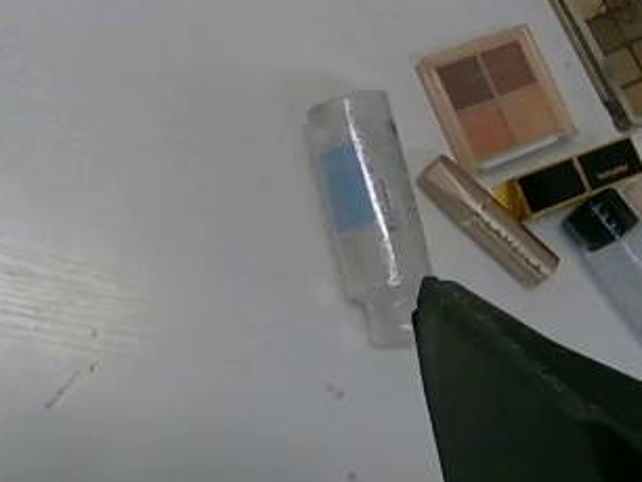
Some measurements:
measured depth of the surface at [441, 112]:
436 mm.
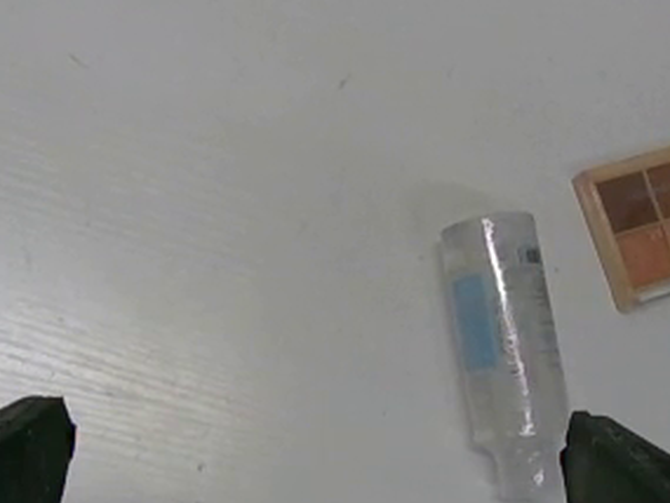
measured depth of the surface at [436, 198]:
419 mm.
